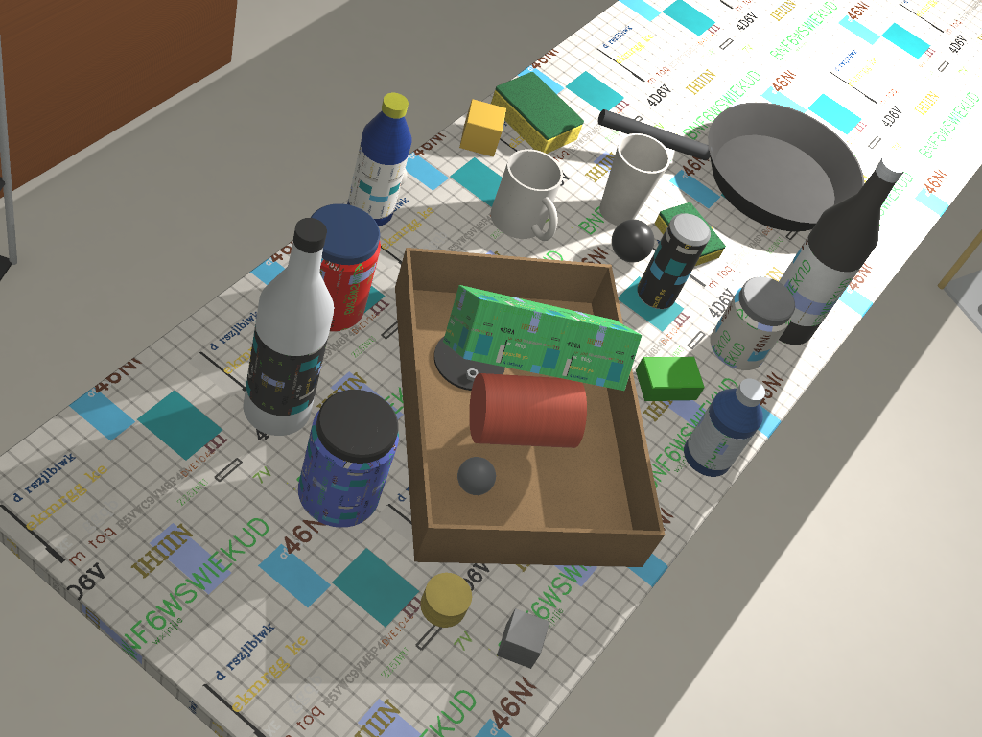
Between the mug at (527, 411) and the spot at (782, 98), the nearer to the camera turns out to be the mug at (527, 411).
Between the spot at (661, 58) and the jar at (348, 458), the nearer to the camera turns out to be the jar at (348, 458).
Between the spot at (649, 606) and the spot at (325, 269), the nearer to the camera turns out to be the spot at (325, 269).
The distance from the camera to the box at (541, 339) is 1.42 m.
